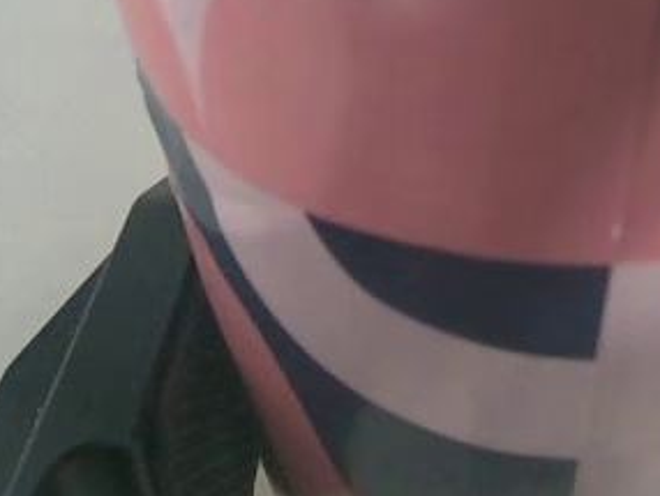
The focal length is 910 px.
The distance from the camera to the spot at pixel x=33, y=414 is 6 cm.
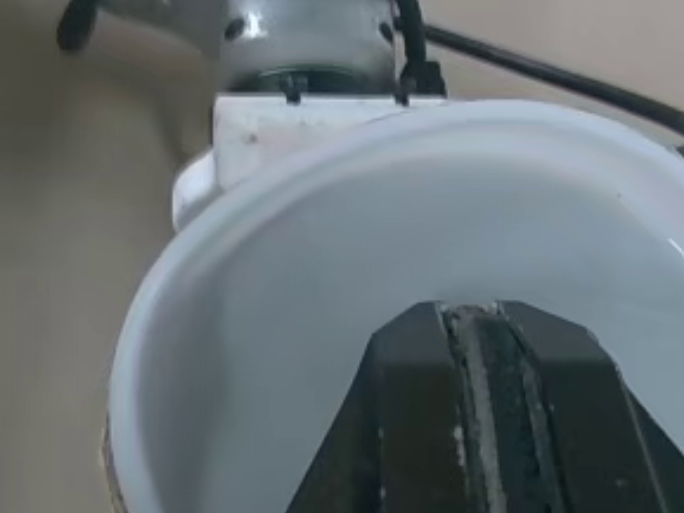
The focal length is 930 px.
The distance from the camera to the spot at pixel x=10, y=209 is 27 cm.
